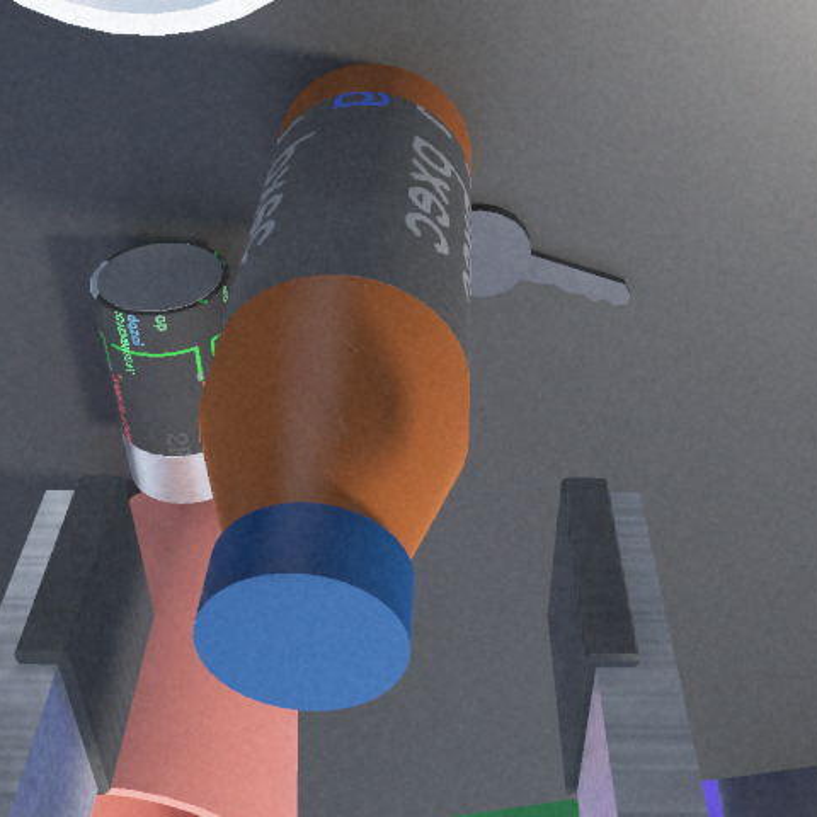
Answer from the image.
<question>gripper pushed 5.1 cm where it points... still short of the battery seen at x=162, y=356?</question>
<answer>Yes</answer>
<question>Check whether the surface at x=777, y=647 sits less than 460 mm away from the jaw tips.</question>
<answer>Yes</answer>
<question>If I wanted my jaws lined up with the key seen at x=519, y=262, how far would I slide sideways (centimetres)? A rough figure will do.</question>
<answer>3 cm right</answer>
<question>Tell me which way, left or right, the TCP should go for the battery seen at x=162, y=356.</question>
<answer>Left</answer>
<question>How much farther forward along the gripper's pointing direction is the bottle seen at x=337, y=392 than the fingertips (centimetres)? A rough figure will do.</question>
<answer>3 cm</answer>
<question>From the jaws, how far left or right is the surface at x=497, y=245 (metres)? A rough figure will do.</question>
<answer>0.03 m right</answer>
